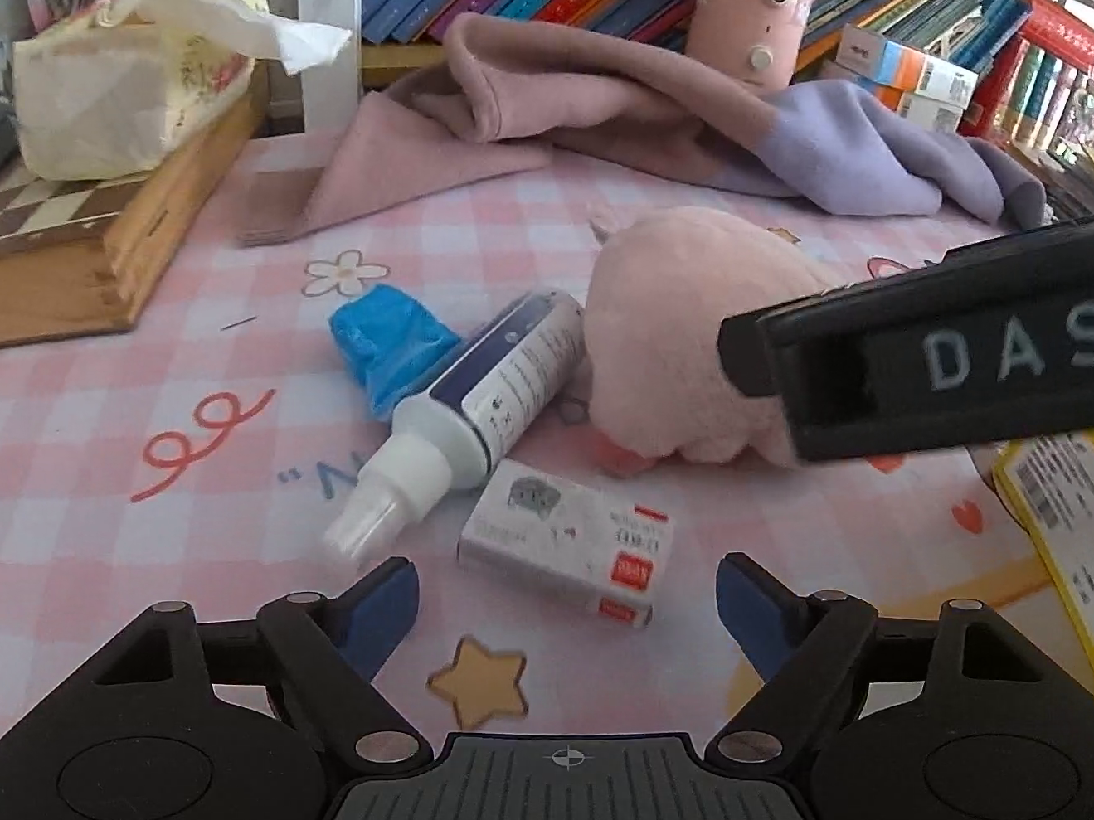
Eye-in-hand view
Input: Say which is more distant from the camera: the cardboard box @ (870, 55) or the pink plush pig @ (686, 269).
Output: the cardboard box
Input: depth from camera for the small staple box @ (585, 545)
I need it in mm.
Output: 163 mm
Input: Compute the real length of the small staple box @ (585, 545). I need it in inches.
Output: 2.1 in
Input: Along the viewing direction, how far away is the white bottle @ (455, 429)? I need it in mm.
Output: 166 mm
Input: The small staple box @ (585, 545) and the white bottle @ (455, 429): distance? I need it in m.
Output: 0.047 m
